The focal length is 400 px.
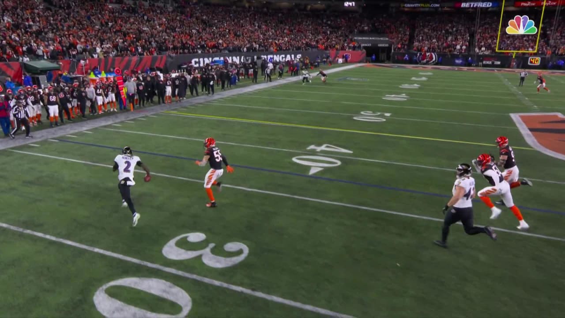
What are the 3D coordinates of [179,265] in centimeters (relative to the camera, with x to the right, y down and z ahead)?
(-164, 170, 633)

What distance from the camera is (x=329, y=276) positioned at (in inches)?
239

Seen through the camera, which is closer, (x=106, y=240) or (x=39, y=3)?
(x=106, y=240)

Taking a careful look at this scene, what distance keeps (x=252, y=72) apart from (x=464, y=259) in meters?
28.1

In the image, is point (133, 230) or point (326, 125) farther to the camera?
point (326, 125)

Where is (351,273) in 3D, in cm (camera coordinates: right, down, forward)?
(107, 177, 616)

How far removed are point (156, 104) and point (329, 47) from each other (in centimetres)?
3695

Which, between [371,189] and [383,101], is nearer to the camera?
[371,189]

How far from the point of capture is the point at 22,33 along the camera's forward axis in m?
23.4

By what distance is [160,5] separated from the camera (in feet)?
131

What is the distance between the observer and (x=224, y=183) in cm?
995

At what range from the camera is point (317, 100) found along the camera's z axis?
2217cm

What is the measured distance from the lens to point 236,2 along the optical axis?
54562mm

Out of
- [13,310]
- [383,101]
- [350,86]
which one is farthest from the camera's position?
[350,86]

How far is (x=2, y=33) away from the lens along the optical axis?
2197 centimetres

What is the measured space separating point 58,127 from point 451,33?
170ft

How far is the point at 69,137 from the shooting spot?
45.9 ft

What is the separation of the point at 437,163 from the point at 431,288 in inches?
258

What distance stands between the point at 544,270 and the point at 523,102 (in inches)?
758

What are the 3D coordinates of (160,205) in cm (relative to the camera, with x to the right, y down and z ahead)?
(-266, 100, 862)

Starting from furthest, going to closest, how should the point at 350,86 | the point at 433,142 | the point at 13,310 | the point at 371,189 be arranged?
1. the point at 350,86
2. the point at 433,142
3. the point at 371,189
4. the point at 13,310

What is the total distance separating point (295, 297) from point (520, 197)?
6.69 metres

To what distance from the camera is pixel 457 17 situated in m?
55.9
